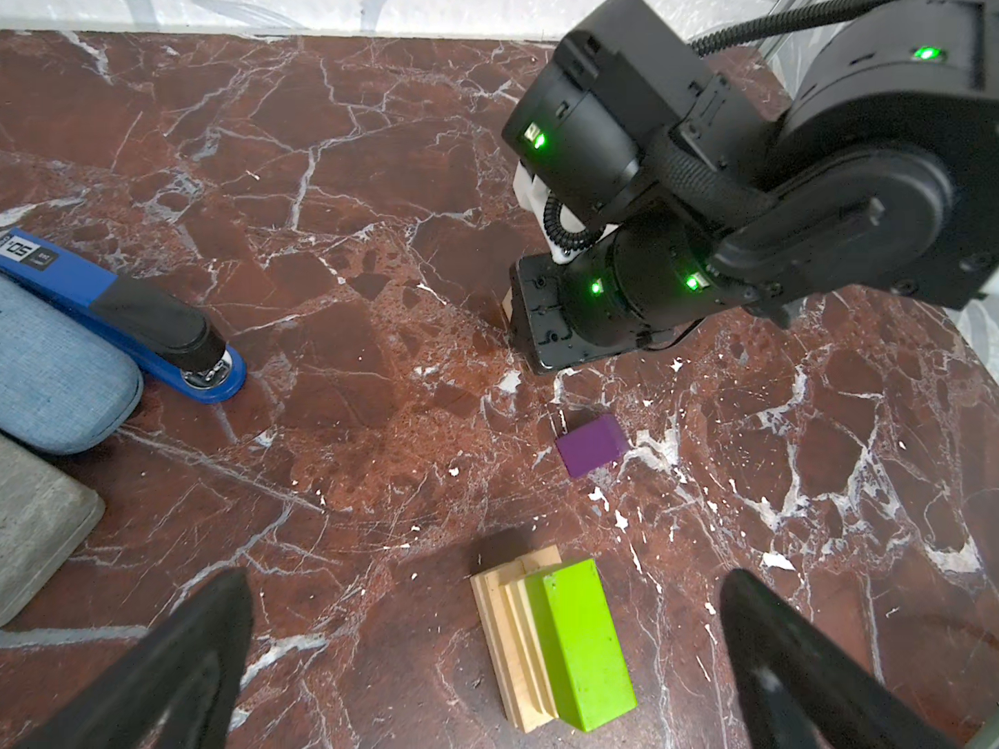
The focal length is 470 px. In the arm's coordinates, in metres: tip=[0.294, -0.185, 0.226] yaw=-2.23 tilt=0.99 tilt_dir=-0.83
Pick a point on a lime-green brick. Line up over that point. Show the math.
Lime-green brick: pixel (569, 606)
Spot straight below the gripper: (391, 607)
Gap right in the image ≈ 0.077 m
Gap up in the image ≈ -0.001 m
Image right, in the arm's axes = (cos(yaw), sin(yaw)) = (cos(-2.23), sin(-2.23)) = (-0.612, -0.790)
Image up, in the arm's axes = (-sin(yaw), cos(yaw)) = (0.790, -0.612)
Move = gap right · image right + gap up · image up = 0.077 · (-0.612, -0.790) + (-0.001) · (0.790, -0.612) = (-0.048, -0.060) m
New position = tip + move = (0.294, -0.185) + (-0.048, -0.060) = (0.246, -0.245) m
Length of the move = √((-0.048)² + (-0.060)²) = 0.077 m
Lined up before moving (within 0.02 m)? 0.077 ≥ 0.02, so no
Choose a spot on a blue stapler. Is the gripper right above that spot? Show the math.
Blue stapler: pixel (160, 331)
Spot straight below the gripper: (391, 607)
Gap right in the image ≈ -0.141 m
Gap up in the image ≈ 0.123 m
Image right, in the arm's axes = (cos(yaw), sin(yaw)) = (cos(-2.23), sin(-2.23)) = (-0.612, -0.790)
Image up, in the arm's axes = (-sin(yaw), cos(yaw)) = (0.790, -0.612)
Move = gap right · image right + gap up · image up = -0.141 · (-0.612, -0.790) + 0.123 · (0.790, -0.612) = (0.183, 0.036) m
New position = tip + move = (0.294, -0.185) + (0.183, 0.036) = (0.477, -0.149) m
Length of the move = √(0.183² + 0.036²) = 0.187 m
Lined up (within 0.02 m)? 0.187 ≥ 0.02, so no
